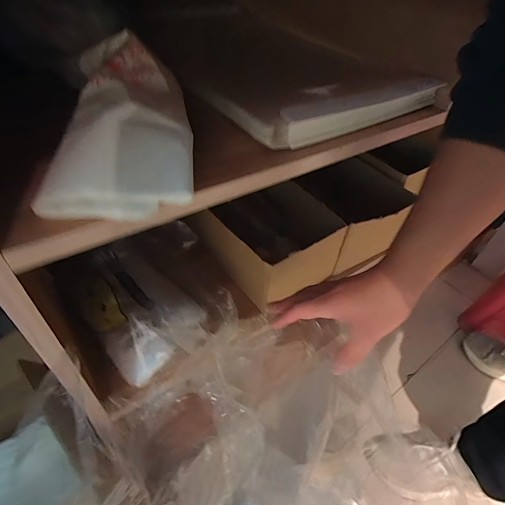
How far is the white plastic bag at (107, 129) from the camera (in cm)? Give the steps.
Edges: (122, 31), (122, 221)
True size ≈ 15.0 cm
Size in pixels = 221 − 31 = 190 px
Focal length ≈ 330 px
Depth = focal length × true size ÷ size in pixels = 330 × 15.0 ÷ 190 = 26.1 cm
